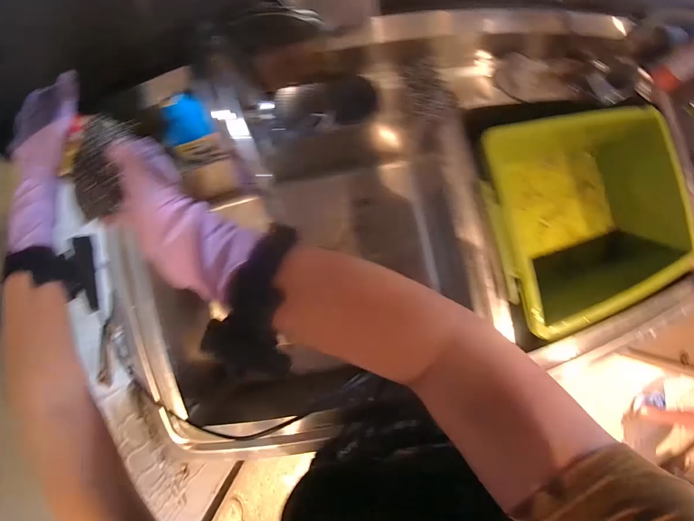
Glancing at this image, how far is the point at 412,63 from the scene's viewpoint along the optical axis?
0.494 meters

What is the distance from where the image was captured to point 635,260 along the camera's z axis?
26.75 inches

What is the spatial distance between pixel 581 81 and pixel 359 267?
0.606 meters

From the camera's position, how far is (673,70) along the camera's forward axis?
0.423 m

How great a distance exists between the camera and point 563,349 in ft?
1.630

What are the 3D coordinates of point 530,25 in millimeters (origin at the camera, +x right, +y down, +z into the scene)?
(286, -377, 433)

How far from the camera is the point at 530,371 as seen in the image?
7.44 inches

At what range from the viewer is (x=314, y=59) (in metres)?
0.403

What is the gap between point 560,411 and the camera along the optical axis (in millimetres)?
168

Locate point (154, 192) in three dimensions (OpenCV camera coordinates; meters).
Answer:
(-0.154, -0.050, 0.253)

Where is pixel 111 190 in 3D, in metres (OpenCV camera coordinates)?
(-0.209, -0.057, 0.264)

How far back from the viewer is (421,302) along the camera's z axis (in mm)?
213

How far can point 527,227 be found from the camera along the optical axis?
74.7cm
